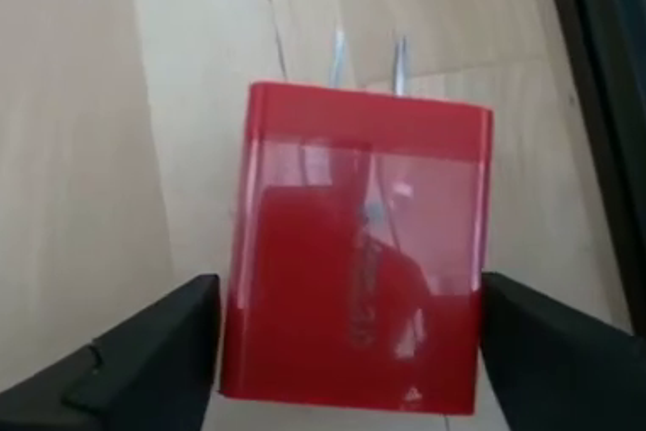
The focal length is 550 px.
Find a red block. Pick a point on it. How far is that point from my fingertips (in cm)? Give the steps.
Where the fingertips would meet: pixel (356, 297), depth ≈ 10.9 cm
Red block: pixel (360, 235), depth ≈ 9.4 cm
Forward = object depth − fingertip depth = 9.4 − 10.9 = -1.5 cm
Right of the fingertips ≈ -0.1 cm
Down from the fingertips ≈ -1.3 cm
Total distance = √(forward² + right² + down²) = √((-1.5)² + (-0.1)² + (-1.3)²) = 2.0 cm
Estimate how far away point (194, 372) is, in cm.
8.8
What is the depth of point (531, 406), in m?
0.085
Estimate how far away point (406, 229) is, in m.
0.095
